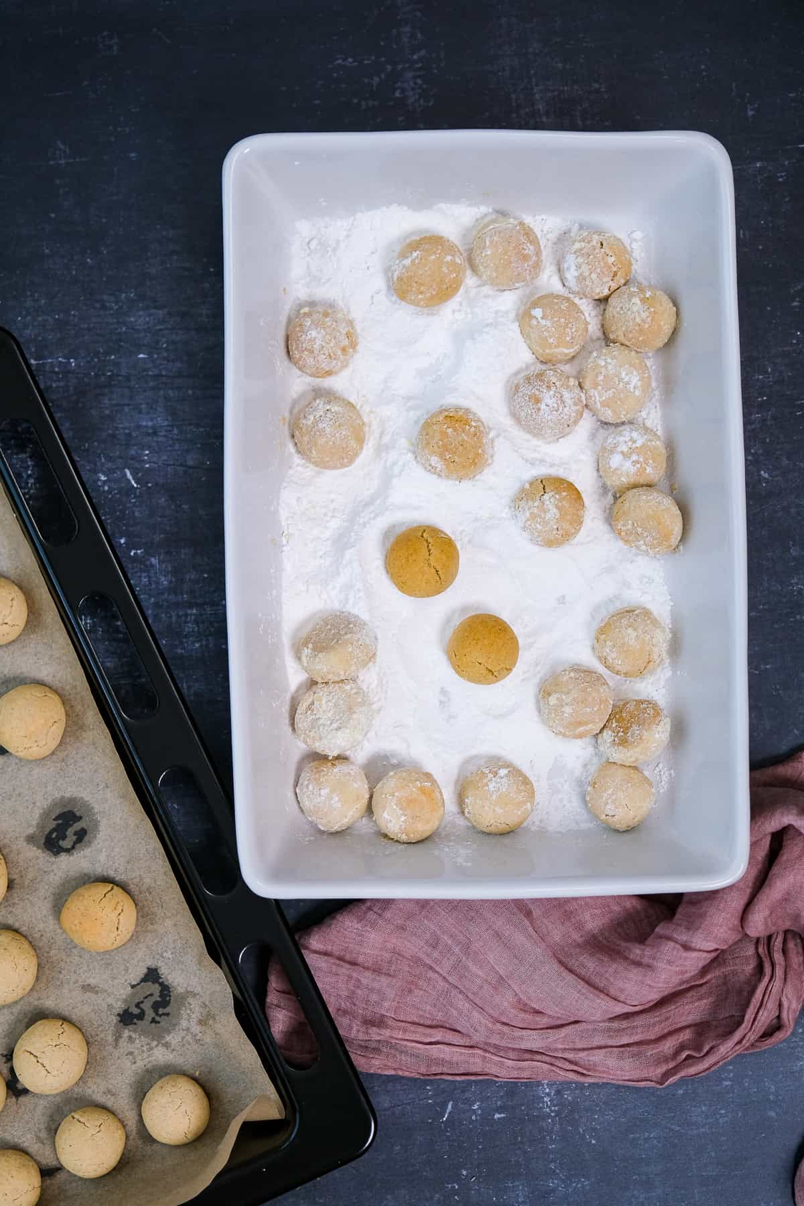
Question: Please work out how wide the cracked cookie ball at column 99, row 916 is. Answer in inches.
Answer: 1.3 in

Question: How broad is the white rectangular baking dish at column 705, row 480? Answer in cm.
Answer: 22.5 cm

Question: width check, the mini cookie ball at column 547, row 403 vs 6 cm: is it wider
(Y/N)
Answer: N

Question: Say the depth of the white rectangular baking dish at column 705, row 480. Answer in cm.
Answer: 58.9 cm

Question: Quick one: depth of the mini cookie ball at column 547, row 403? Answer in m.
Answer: 0.593 m

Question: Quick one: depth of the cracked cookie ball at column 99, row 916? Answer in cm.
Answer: 59.9 cm

